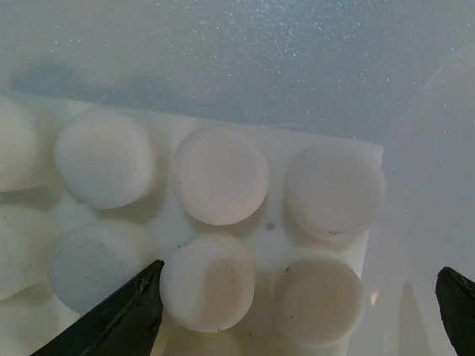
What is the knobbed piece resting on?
The knobbed piece is on a smooth, shiny greyish surface.
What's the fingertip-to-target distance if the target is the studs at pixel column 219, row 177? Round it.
I'd put it at 4 cm.
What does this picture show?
A close-up of a white piece covered in rows of round knobs on a smooth greyish surface, with dark gripper tips at the bottom and right edges.
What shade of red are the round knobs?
They're white, not red.
